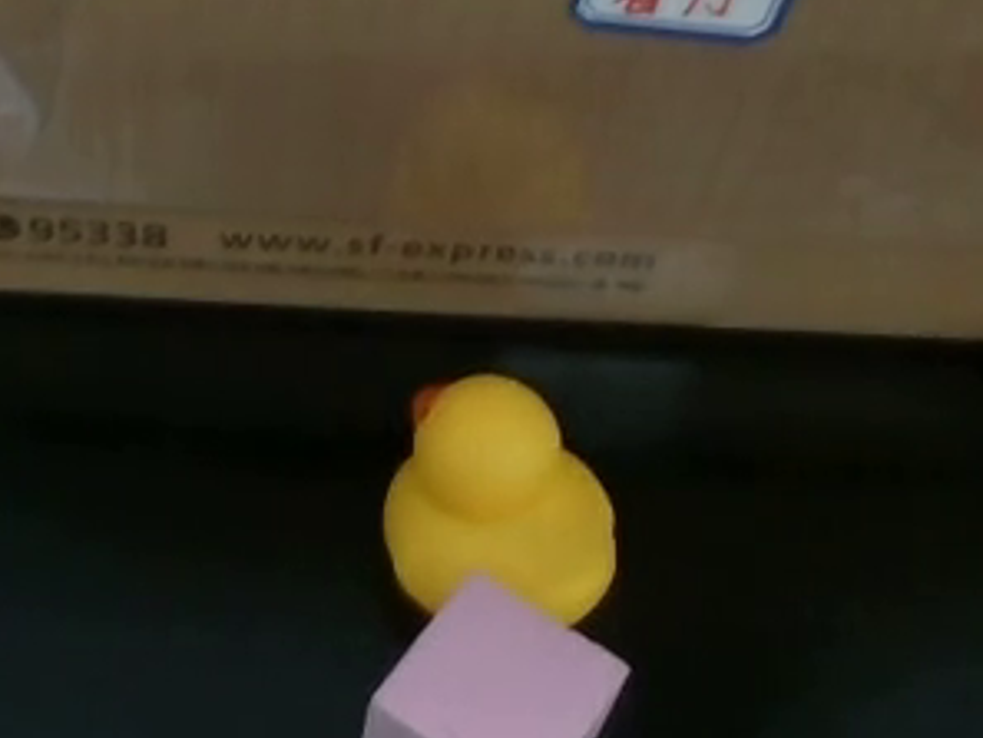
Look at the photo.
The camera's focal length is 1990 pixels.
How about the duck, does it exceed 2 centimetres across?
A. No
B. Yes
B

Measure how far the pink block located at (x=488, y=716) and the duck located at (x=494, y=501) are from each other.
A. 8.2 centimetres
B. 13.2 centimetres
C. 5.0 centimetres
C

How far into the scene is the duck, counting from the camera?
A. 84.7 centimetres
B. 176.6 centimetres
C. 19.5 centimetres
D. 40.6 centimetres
D

